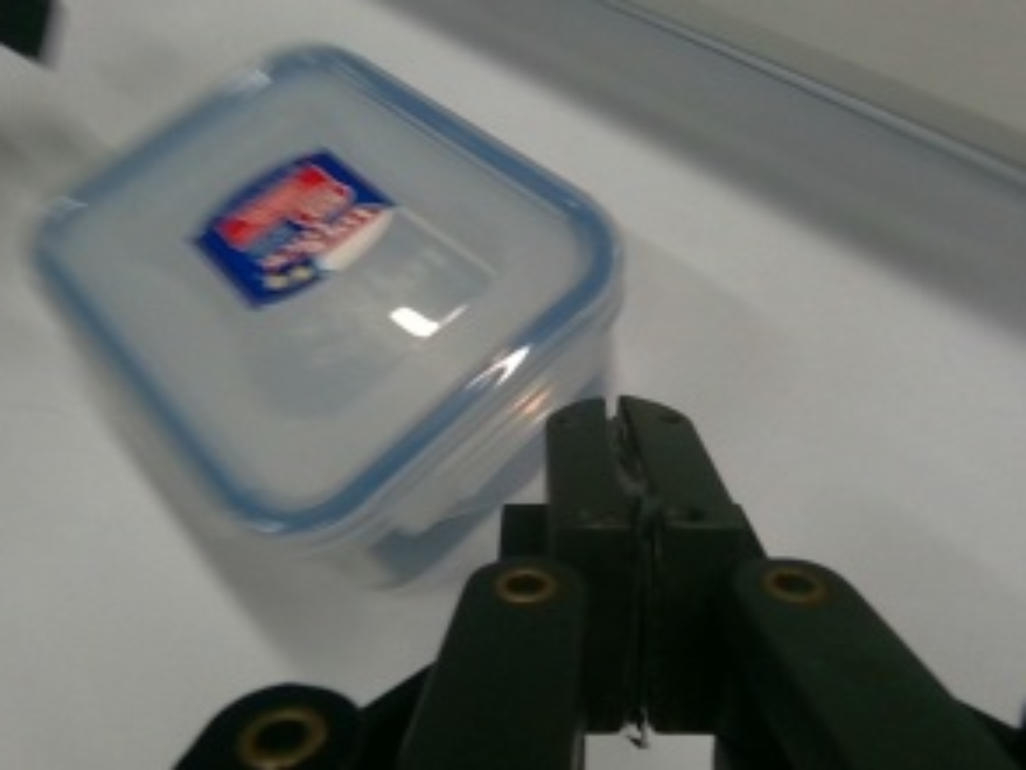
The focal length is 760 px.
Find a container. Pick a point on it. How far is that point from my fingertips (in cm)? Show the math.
Where the fingertips would meet: at (608, 463), depth ~ 11.2 cm
Container: at (330, 278), depth ~ 15.1 cm
Forward = object depth - fingertip depth = 15.1 - 11.2 = 3.9 cm
Right of the fingertips ~ -5.2 cm
Down from the fingertips ~ -3.5 cm
Straight-line distance = sqrt(forward**2 + right**2 + down**2) = sqrt(3.9**2 + (-5.2)**2 + (-3.5)**2) = 7.4 cm
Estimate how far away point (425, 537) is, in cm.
17.4
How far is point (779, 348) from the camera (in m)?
0.19
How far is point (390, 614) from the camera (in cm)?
16.9
